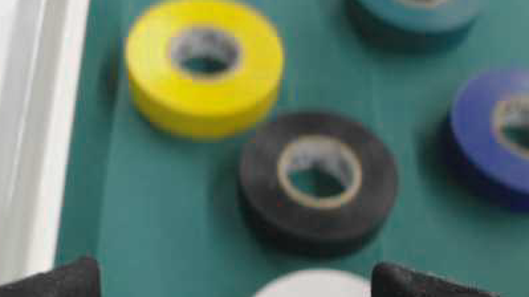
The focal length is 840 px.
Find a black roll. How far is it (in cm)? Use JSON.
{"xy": [333, 226], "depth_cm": 35.8}
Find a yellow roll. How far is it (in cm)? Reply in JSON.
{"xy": [186, 31], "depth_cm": 40.8}
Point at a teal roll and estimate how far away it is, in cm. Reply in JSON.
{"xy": [415, 0], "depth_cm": 43.5}
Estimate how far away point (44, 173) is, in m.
0.325
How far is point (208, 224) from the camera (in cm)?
37.3
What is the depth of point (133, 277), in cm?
35.6
